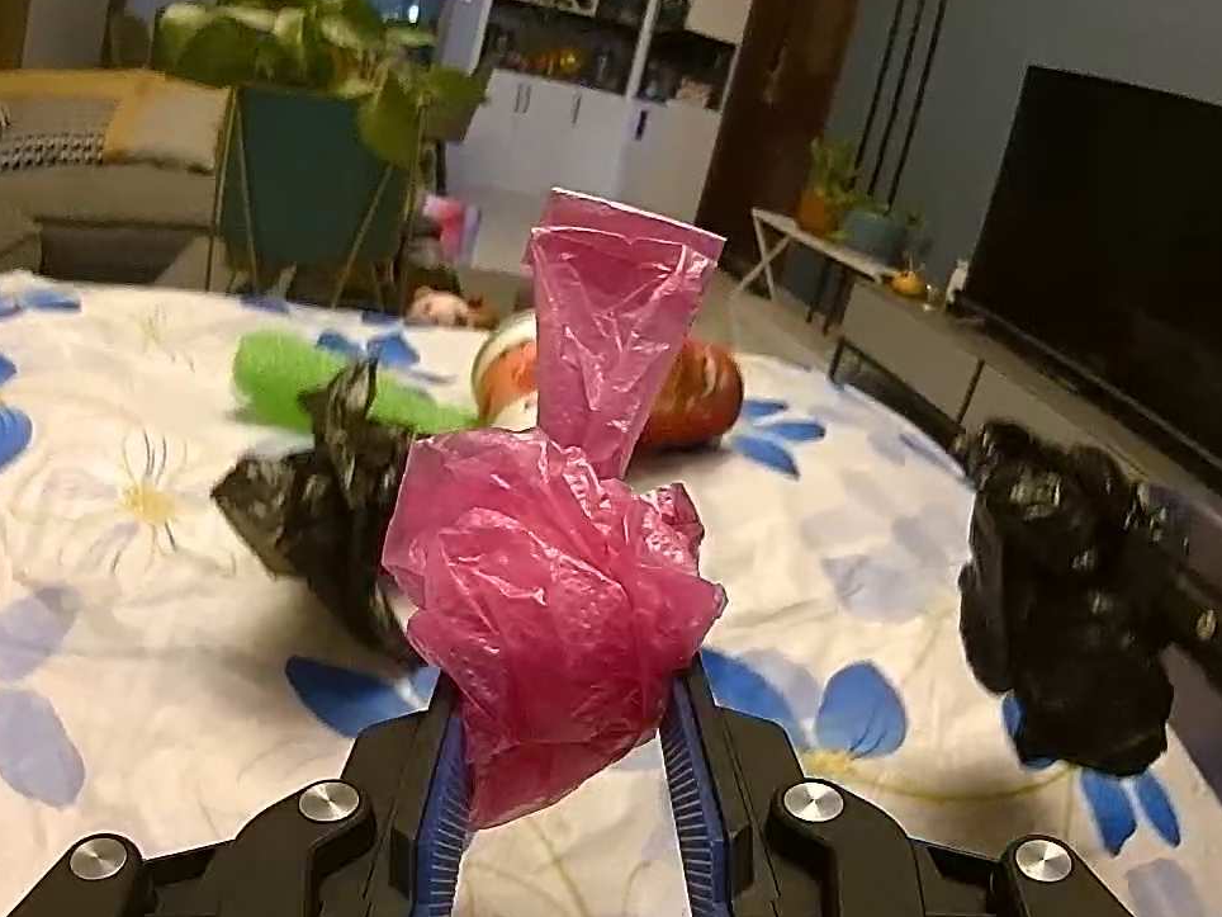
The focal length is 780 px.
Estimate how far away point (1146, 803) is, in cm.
21.1
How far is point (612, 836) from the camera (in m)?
0.197
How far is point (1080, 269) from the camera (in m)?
1.743
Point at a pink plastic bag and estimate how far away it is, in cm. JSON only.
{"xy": [555, 586], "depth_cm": 10.6}
